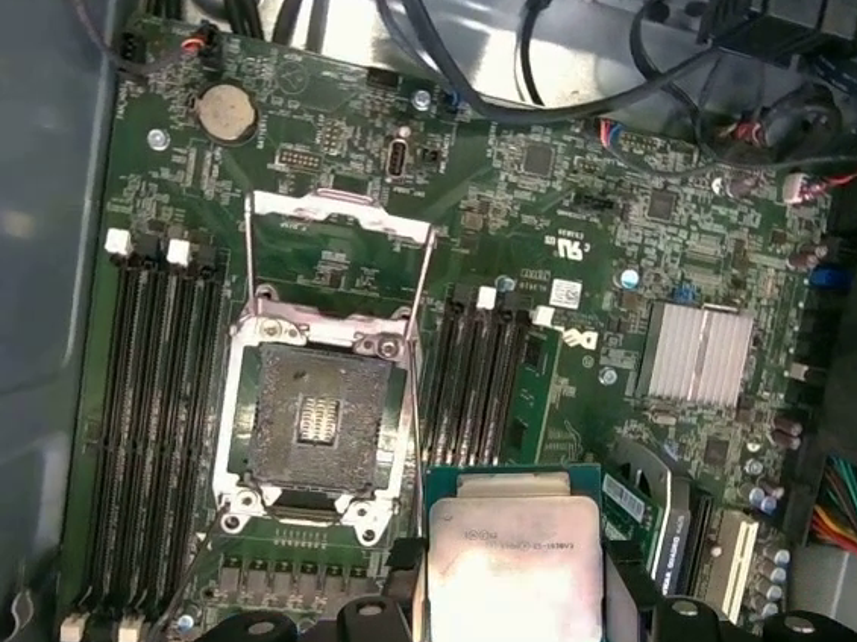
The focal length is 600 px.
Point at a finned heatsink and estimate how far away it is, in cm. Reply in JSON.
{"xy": [696, 354], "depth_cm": 26.4}
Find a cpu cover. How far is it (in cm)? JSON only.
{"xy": [337, 254], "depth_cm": 24.1}
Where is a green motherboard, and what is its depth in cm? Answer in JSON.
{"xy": [578, 199], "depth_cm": 25.5}
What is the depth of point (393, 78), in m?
0.236
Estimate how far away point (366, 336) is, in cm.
24.0
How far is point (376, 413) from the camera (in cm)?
24.9
